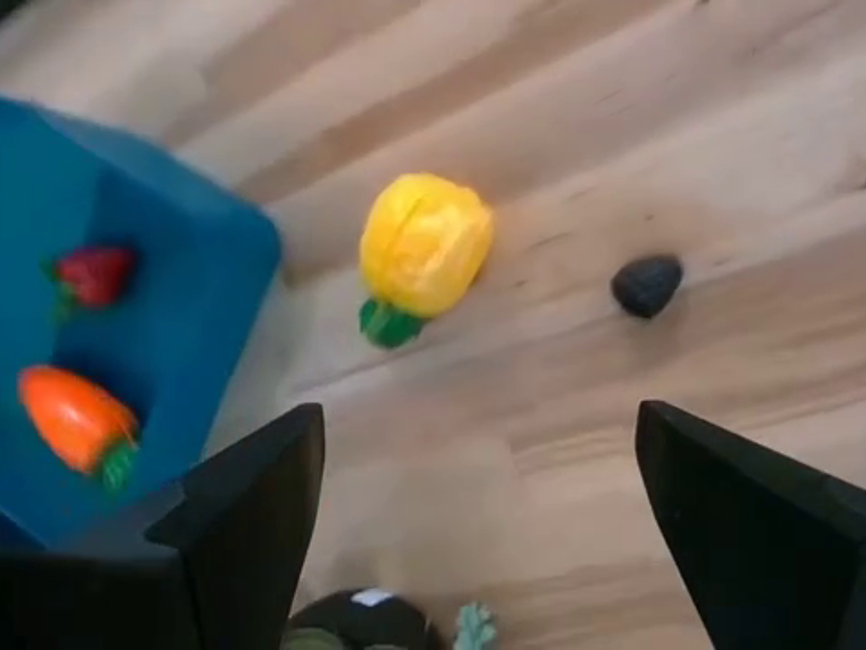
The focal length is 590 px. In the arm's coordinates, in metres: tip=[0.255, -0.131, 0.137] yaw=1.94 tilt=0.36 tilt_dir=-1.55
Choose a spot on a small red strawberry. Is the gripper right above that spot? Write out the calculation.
Small red strawberry: pixel (89, 273)
Where the gripper would land: (575, 289)
Gap right in the image ≈ -0.227 m
Gap up in the image ≈ 0.002 m
Image right, in the arm's axes = (cos(yaw), sin(yaw)) = (cos(1.94), sin(1.94)) = (-0.361, 0.933)
Image up, in the arm's axes = (-sin(yaw), cos(yaw)) = (-0.933, -0.361)
Move = gap right * image right + gap up * image up = -0.227 * (-0.361, 0.933) + 0.002 * (-0.933, -0.361) = (0.080, -0.213) m
New position = tip + move = (0.255, -0.131) + (0.080, -0.213) = (0.335, -0.344) m
Length of the move = sqrt(0.080^2 + (-0.213)^2) = 0.228 m
Lined up (within 0.02 m)? 0.228 >= 0.02, so no
